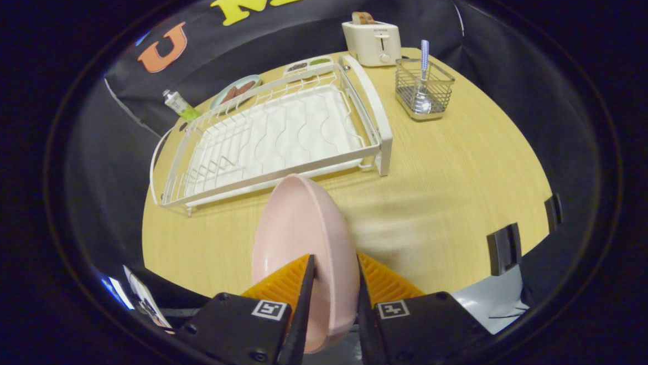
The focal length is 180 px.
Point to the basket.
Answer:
(424, 88)

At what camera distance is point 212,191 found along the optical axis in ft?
0.716

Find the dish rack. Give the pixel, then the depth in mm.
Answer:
(275, 132), 320 mm

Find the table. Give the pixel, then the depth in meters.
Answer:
(446, 171), 0.219 meters

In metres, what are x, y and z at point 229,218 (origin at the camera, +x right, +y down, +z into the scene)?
(-0.164, 0.069, 0.271)

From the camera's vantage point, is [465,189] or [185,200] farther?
[185,200]

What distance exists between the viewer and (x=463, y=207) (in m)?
0.188

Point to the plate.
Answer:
(302, 232)

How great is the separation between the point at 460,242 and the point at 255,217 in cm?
29.8

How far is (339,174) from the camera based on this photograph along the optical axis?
0.844 feet

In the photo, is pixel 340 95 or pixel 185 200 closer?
pixel 185 200

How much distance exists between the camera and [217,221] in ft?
0.896

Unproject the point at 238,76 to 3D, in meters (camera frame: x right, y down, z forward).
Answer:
(-0.381, -0.529, 0.566)

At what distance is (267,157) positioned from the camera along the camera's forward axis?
0.973 feet

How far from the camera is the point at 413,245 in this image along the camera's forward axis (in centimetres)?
18.6

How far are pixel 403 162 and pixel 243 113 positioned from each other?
0.385 metres

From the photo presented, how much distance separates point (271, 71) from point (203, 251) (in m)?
0.691

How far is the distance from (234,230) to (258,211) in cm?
5.8

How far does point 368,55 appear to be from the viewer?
33.5 cm

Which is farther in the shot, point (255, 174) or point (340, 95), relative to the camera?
point (340, 95)

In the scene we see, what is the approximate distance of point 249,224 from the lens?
10.09 inches
